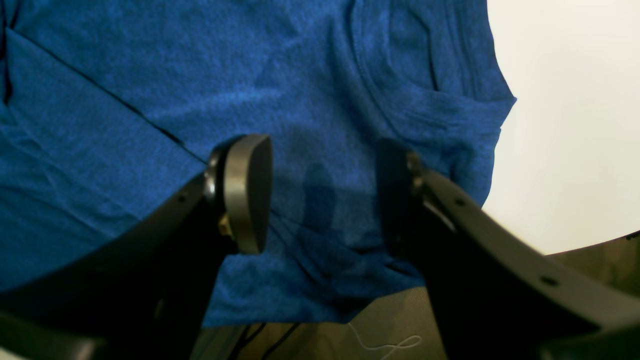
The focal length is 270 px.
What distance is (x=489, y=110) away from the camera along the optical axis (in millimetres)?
144

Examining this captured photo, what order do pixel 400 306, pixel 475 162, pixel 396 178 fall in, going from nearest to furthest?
pixel 396 178 → pixel 475 162 → pixel 400 306

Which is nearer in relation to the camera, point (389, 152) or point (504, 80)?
point (389, 152)

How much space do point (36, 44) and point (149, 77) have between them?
0.090 metres

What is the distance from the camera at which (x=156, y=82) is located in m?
0.183

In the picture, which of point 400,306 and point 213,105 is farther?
point 400,306

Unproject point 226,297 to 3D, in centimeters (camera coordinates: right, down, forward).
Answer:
(-6.8, 8.4, 19.7)

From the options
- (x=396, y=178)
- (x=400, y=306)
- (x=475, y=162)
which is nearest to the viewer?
(x=396, y=178)

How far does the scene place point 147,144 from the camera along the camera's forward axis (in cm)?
18.5

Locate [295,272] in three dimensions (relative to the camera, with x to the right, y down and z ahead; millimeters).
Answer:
(-17, 63, 188)

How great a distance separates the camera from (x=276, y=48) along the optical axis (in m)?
0.168

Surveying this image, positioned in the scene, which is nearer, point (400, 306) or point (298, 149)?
point (298, 149)

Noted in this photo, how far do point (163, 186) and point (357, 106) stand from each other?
0.454 feet

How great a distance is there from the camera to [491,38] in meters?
0.150

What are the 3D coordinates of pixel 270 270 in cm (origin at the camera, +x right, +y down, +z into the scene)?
(-3.5, 6.3, 19.1)

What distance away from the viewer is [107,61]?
18.5 cm

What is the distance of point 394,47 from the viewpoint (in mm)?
156

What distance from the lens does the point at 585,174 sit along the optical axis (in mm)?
162

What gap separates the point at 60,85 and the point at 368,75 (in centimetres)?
21.4

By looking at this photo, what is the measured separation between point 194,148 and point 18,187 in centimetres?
15.9

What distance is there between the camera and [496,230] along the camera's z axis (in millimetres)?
67

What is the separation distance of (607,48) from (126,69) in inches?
11.48

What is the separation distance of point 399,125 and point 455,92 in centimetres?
3.4
